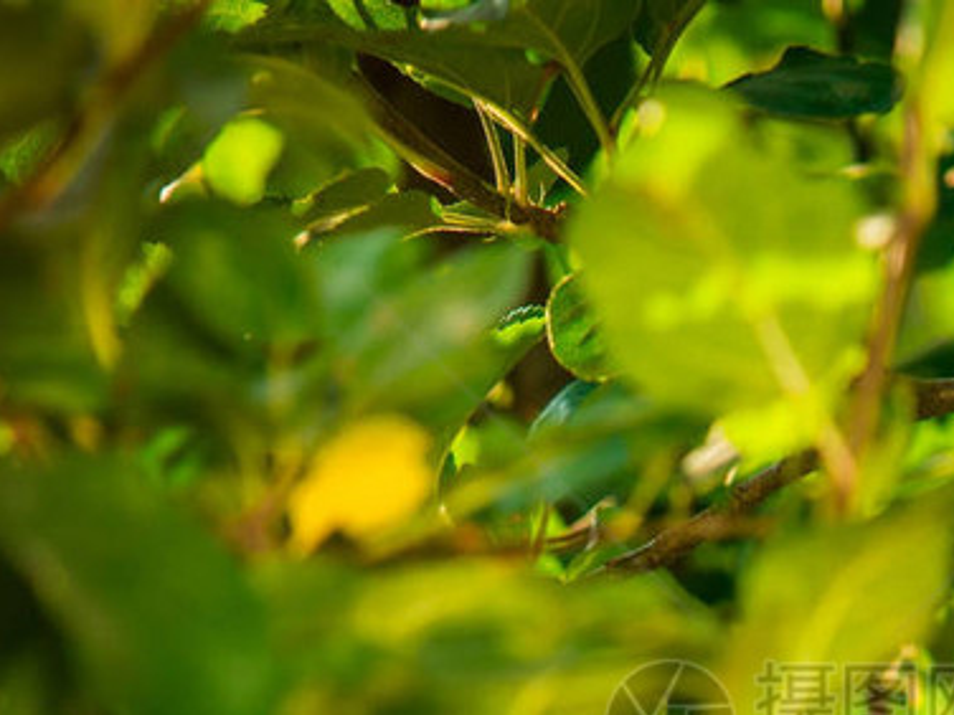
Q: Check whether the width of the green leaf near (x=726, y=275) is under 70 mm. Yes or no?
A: Yes
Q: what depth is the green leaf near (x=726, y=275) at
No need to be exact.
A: Approx. 448 mm
